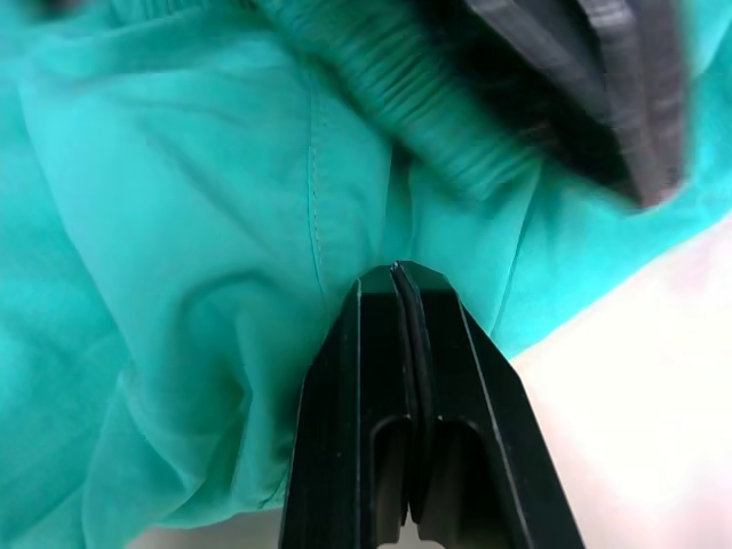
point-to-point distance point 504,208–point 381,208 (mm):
26
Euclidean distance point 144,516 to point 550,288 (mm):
92
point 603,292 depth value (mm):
102
